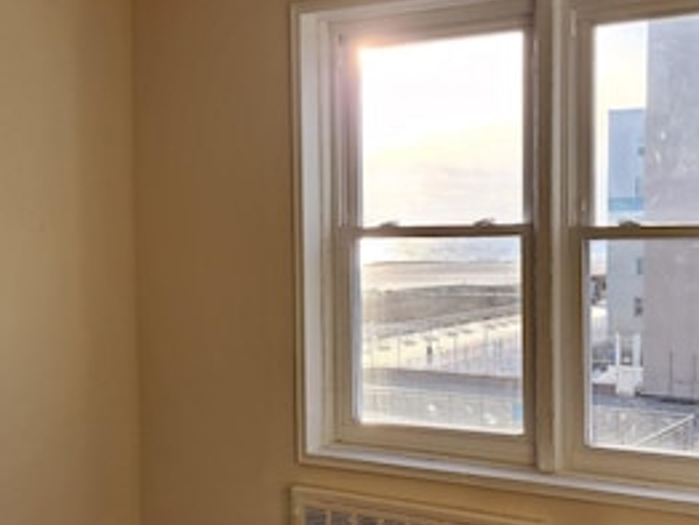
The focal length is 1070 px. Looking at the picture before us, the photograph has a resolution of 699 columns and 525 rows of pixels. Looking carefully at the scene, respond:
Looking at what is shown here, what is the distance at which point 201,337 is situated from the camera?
12.8 ft

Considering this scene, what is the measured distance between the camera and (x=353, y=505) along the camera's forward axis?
11.6ft

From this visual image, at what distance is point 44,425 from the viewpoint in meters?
3.67

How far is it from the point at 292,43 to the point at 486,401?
1.38m

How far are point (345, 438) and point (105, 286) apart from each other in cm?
105

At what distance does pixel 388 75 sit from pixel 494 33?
422mm

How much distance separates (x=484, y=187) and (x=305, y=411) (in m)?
0.98

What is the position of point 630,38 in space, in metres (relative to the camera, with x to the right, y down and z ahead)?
(0.84, -0.67, 3.22)

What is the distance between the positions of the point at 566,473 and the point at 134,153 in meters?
1.97

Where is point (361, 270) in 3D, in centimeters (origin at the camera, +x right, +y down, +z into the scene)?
(4, 3, 380)

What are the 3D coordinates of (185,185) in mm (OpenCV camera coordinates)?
(-607, -283, 3921)

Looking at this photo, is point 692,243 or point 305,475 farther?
point 305,475

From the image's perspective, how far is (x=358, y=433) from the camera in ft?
12.4

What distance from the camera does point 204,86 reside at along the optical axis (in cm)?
387

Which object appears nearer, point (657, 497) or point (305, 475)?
point (657, 497)

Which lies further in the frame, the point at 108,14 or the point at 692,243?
the point at 108,14

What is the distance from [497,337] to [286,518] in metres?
1.00

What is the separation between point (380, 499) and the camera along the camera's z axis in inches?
138

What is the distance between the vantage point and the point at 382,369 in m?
3.76

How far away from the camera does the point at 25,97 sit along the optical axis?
3.59 m

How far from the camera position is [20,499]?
3.58m
